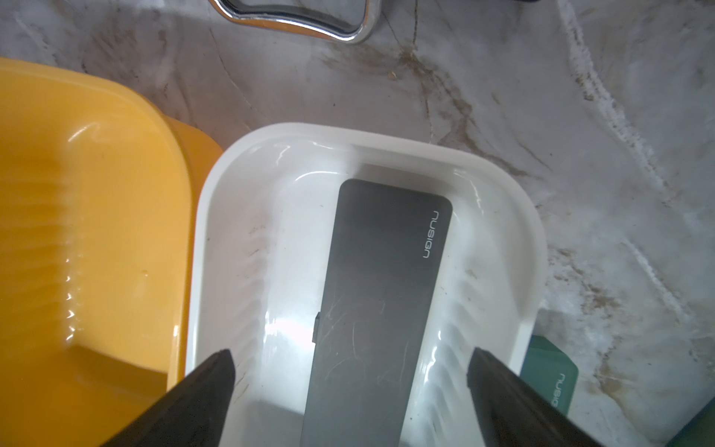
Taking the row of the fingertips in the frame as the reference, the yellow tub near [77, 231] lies above it.
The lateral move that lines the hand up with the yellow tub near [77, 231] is 9 inches to the left.
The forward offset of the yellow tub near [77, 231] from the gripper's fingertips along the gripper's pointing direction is 4 inches.
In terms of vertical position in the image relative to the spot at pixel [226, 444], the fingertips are further up.
